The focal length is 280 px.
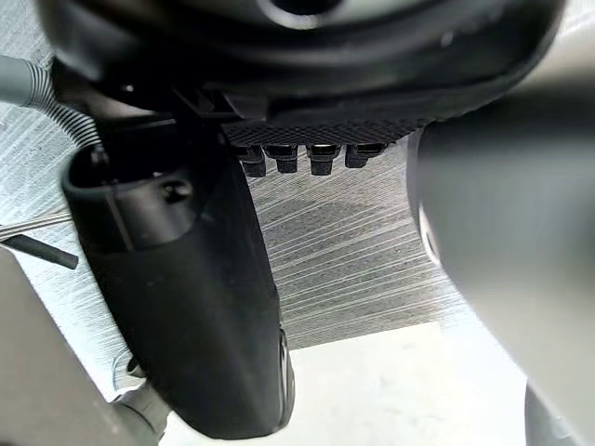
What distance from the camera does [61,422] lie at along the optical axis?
0.118 meters

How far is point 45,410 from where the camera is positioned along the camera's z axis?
111 mm

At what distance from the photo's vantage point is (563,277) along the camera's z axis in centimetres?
8.7

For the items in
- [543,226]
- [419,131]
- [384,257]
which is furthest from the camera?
[384,257]

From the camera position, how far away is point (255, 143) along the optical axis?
8.0 centimetres

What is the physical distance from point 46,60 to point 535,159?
3.453 feet

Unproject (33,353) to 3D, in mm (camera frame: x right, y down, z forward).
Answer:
(-128, 61, 131)

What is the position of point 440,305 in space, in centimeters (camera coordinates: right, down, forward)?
(32.7, 19.0, 67.4)

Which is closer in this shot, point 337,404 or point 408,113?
point 408,113

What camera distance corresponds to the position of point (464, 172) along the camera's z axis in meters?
0.112

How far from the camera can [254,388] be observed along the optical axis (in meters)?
0.068

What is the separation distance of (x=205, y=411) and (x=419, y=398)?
84.5 centimetres

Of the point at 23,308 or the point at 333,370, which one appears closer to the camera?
the point at 23,308

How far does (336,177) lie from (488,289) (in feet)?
1.821

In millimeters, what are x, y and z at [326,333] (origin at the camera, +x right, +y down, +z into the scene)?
(62, 286, 749)

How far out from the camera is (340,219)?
67.0 centimetres

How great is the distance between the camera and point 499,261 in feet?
0.333

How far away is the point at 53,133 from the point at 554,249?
42.60 inches

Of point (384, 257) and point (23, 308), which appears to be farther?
point (384, 257)

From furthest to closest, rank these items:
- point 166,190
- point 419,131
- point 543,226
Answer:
point 419,131, point 543,226, point 166,190

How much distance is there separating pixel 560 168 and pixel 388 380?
78.6cm

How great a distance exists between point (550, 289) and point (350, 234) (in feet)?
1.921

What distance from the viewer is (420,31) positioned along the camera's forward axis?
1.67 inches
